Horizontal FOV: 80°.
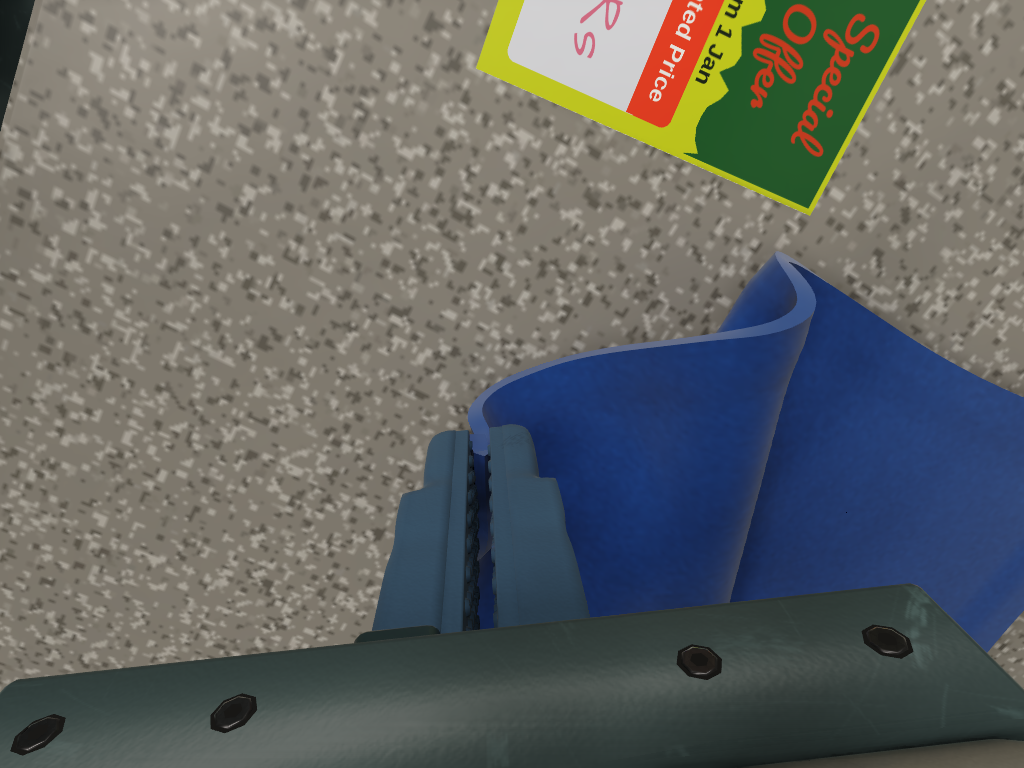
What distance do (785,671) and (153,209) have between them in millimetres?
176

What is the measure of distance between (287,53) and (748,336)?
0.13m

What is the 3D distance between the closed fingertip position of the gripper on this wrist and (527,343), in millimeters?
40

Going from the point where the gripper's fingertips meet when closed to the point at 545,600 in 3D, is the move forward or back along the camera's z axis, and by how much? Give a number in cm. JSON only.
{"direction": "back", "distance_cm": 6.7}

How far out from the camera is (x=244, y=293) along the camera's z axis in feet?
0.56

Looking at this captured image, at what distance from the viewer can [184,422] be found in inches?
7.27

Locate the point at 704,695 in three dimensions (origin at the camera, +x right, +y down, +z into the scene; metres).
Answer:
(0.020, 0.032, 0.062)

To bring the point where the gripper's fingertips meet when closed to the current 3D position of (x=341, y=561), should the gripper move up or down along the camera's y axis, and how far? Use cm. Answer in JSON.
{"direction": "down", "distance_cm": 3.9}

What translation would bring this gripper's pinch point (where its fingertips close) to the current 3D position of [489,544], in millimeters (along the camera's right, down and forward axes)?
(2, 23, 4)

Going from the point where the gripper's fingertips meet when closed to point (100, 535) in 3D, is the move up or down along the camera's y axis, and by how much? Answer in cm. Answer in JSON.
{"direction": "down", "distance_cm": 2.8}

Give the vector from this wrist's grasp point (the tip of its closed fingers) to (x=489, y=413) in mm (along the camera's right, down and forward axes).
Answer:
(1, -12, 12)

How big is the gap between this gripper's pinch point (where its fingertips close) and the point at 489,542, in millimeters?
23

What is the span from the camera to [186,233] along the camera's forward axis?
0.17 meters

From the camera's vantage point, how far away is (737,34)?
0.15 m

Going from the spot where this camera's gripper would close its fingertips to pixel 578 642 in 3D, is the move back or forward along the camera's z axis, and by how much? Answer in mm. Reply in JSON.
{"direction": "back", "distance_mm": 92}

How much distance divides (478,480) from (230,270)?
9.0 cm

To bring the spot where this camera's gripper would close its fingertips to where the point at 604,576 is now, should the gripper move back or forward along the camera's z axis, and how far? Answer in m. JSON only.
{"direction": "forward", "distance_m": 0.025}

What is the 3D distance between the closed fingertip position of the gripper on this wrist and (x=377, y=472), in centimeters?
4.8

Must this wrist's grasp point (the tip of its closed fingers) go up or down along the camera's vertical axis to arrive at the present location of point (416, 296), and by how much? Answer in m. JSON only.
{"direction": "up", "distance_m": 0.046}

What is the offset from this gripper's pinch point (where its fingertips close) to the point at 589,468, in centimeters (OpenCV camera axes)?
(3.2, 0.6, 2.7)
